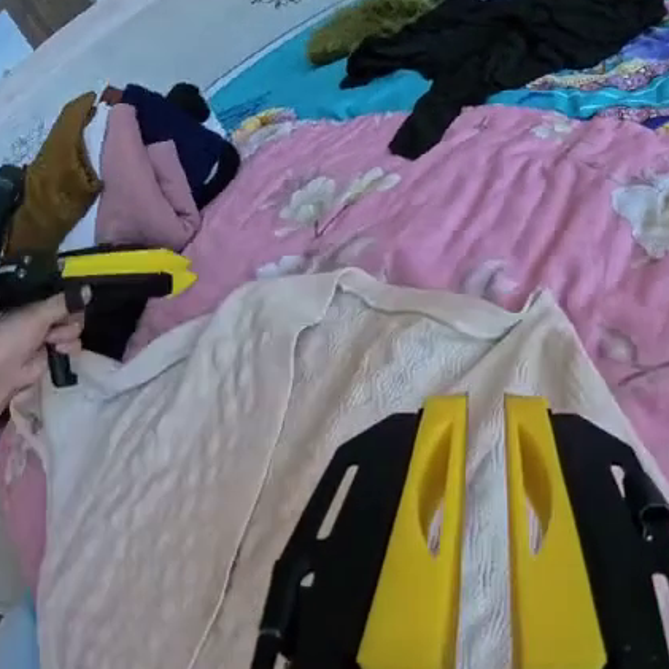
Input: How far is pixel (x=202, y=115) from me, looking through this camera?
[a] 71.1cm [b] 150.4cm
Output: a
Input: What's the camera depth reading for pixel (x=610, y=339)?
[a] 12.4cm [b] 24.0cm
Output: b
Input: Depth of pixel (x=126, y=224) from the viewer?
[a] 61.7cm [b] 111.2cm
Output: a
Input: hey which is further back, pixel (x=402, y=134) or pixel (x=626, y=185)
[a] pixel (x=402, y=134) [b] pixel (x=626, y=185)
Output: a
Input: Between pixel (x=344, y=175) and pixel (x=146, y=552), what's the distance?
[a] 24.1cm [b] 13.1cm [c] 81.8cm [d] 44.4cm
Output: d
